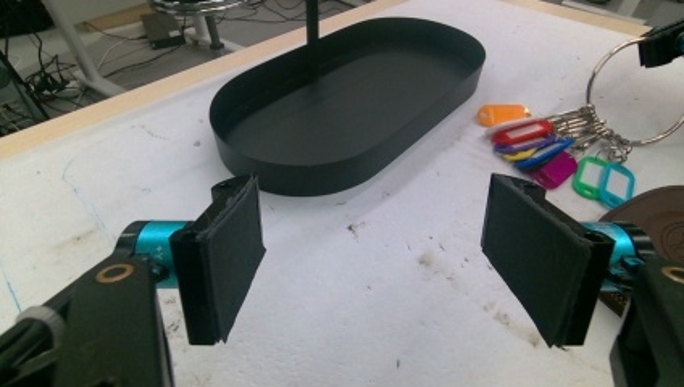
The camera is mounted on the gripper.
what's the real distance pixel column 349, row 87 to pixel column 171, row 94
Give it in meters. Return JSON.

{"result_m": 0.178}

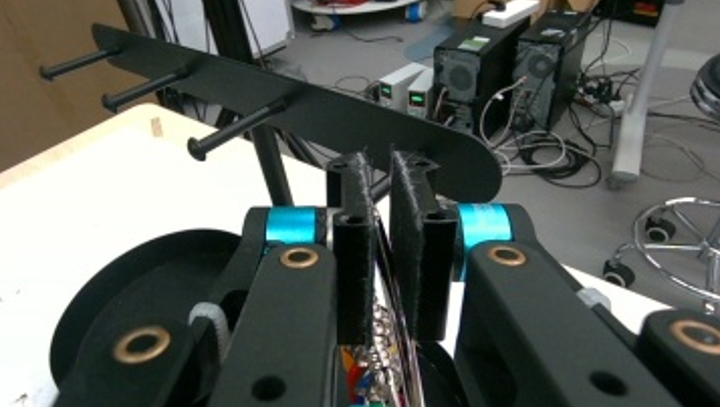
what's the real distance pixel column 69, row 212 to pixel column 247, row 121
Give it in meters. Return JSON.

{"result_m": 0.380}

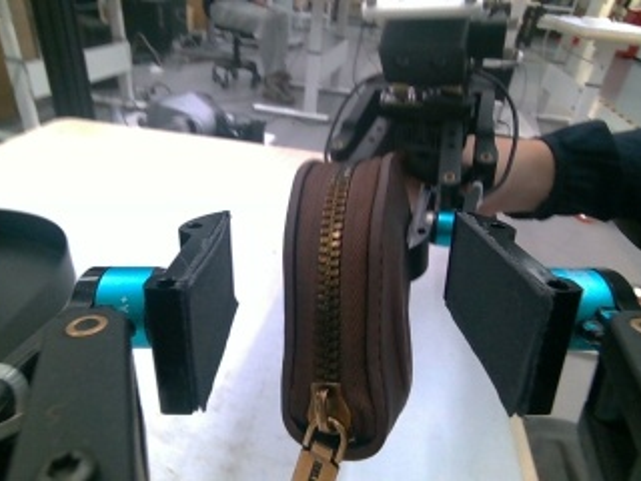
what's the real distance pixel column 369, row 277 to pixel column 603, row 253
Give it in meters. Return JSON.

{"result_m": 2.242}

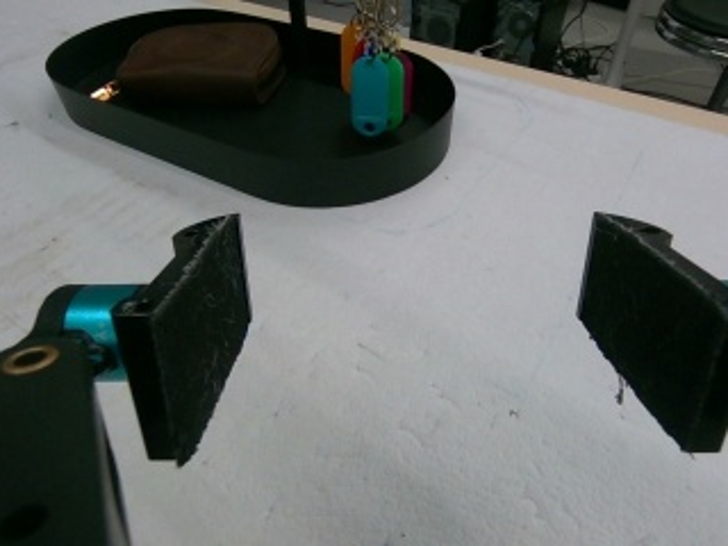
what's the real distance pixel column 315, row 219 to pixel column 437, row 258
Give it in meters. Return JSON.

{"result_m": 0.068}

